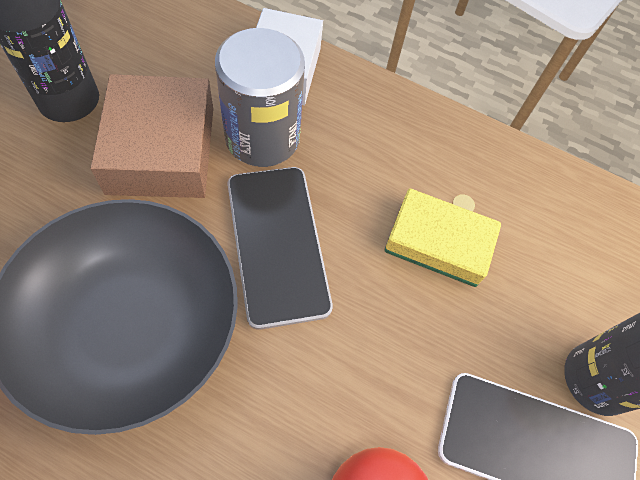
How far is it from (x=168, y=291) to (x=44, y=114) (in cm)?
22.7

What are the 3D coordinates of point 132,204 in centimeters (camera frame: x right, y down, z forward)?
(-15.8, -3.0, 47.0)

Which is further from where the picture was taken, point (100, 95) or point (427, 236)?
point (100, 95)

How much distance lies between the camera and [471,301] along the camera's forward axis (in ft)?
1.627

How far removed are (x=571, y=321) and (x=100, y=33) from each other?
554mm

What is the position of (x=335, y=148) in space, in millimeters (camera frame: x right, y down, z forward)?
(15, -91, 556)

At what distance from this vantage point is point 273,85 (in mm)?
445

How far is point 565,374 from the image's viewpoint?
18.32 inches

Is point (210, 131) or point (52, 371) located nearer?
point (52, 371)

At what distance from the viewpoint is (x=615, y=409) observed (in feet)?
1.417

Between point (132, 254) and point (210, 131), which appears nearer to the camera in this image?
point (132, 254)

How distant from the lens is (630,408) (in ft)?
1.383

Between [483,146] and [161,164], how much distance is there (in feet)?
1.045

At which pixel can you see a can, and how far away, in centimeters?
(260, 95), 44.4 centimeters

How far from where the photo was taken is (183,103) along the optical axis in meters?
0.510

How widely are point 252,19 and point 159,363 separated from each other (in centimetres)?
39.1

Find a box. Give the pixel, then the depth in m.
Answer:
(154, 137), 0.492 m

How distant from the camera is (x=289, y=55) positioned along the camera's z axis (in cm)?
46.0

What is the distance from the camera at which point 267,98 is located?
0.447 metres
